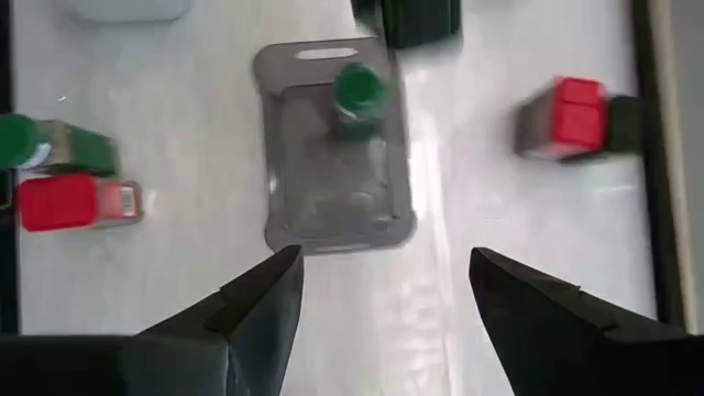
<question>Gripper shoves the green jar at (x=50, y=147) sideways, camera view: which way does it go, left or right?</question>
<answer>Left</answer>
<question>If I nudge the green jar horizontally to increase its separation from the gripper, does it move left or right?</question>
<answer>Left</answer>
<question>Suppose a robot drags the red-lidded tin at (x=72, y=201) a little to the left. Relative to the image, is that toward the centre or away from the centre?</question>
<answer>Away from the centre</answer>
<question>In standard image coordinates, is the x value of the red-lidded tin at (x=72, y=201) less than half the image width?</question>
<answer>Yes</answer>
